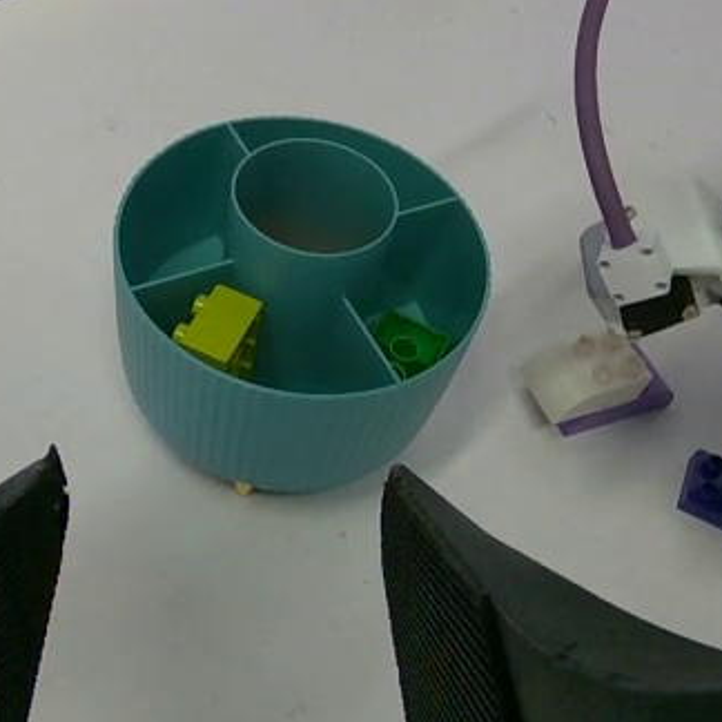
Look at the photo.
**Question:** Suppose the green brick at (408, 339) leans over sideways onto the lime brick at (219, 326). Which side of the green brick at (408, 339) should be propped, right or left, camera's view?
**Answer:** Left.

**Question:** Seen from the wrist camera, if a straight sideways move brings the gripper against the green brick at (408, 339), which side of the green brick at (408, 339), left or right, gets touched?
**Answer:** Left.

